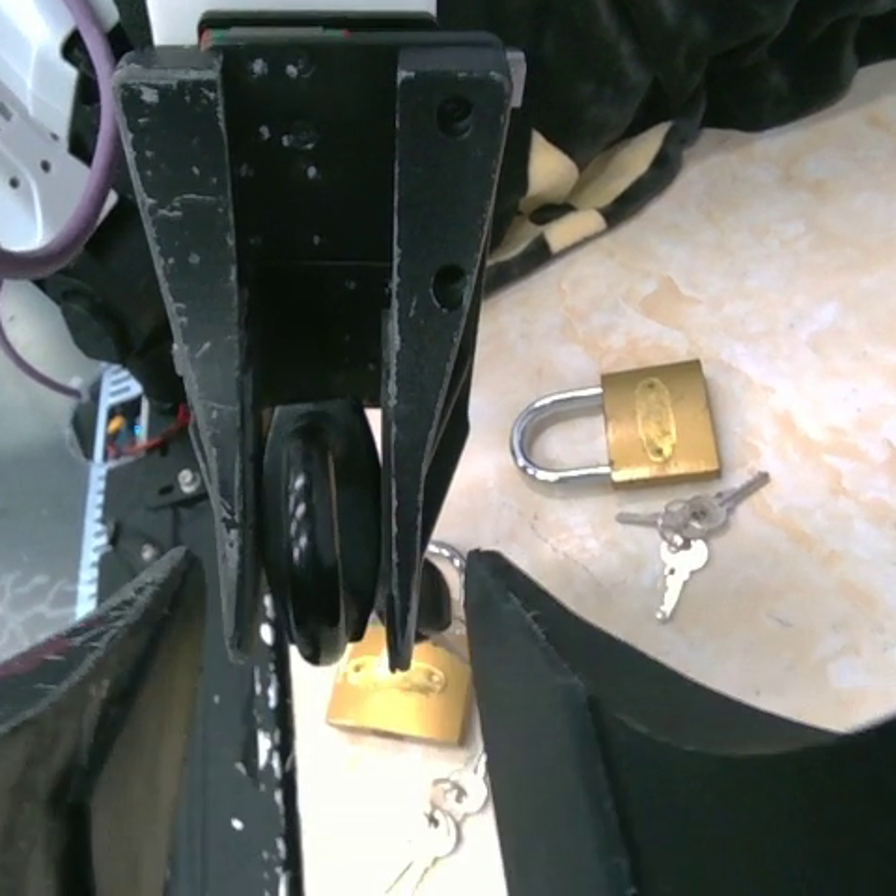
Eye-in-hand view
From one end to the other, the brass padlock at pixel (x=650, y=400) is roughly 100 millimetres.
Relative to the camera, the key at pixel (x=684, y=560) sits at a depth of 373 millimetres.
